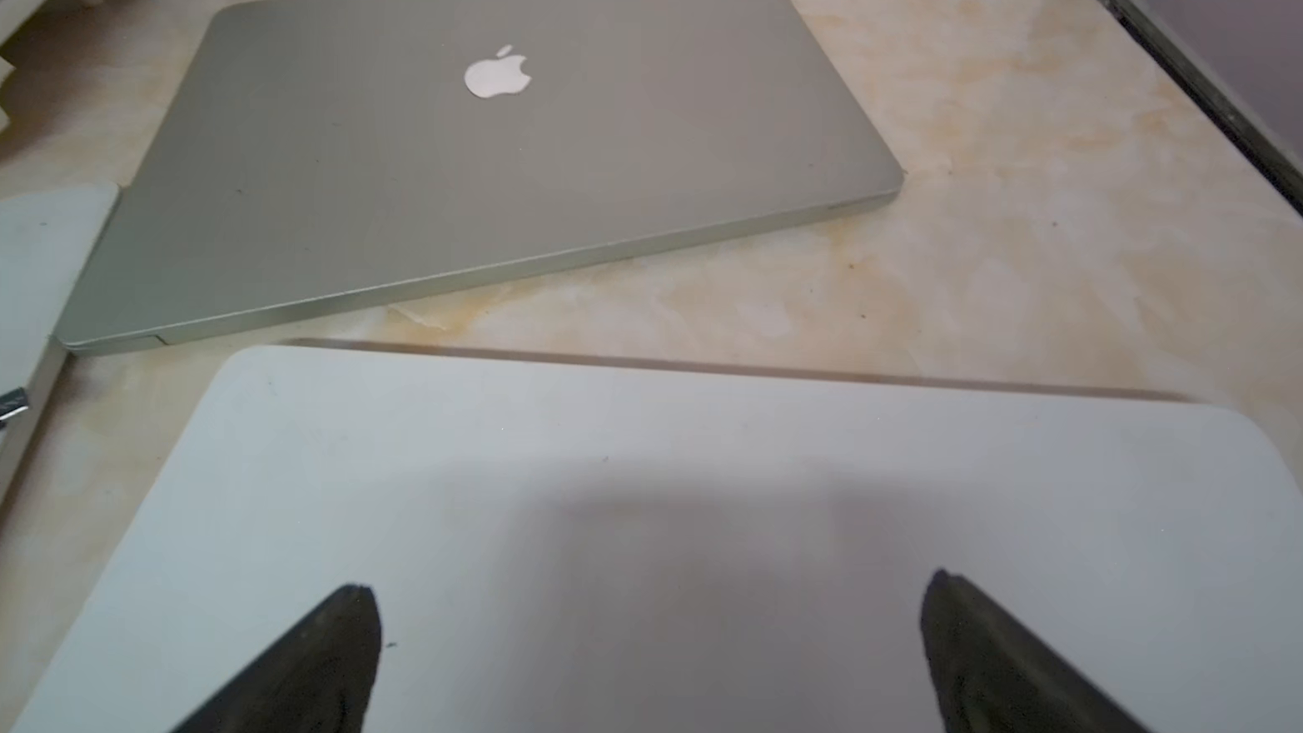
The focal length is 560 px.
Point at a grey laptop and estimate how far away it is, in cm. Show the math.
Location: (492, 179)
Edge pixels: (123, 190), (826, 57)
Apparent size = √((826 - 123)² + (190 - 57)²) = 715 px
Physical size ≈ 31.4 cm
Distance = focal length × physical size / apparent size = 560 × 31.4 / 715 = 24.6 cm
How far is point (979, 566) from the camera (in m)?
0.141
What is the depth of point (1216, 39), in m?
0.320
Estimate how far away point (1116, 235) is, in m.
0.212
